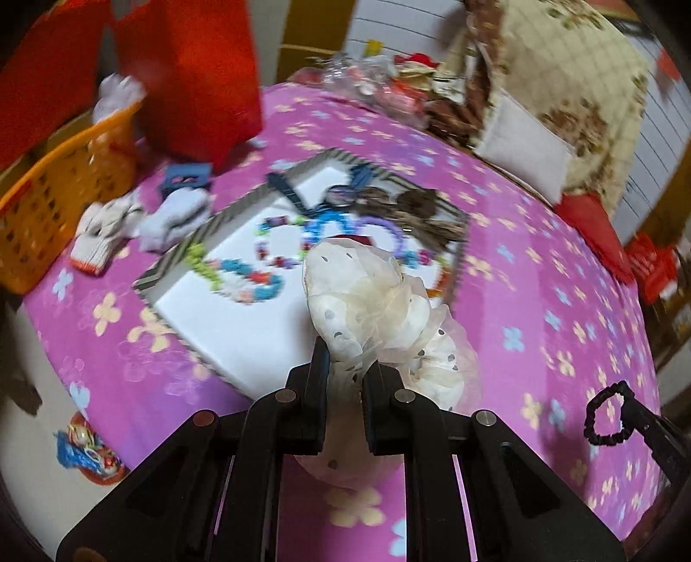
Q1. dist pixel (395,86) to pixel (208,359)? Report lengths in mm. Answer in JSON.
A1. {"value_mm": 987}

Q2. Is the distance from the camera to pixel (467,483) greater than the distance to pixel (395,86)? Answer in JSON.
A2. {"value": false}

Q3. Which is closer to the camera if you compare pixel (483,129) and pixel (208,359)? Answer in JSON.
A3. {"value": "pixel (208,359)"}

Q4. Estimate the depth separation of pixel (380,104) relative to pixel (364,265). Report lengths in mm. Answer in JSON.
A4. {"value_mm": 609}

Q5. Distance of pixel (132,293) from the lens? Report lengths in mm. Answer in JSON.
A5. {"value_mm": 193}

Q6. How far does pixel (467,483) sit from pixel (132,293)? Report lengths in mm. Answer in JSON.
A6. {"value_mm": 274}

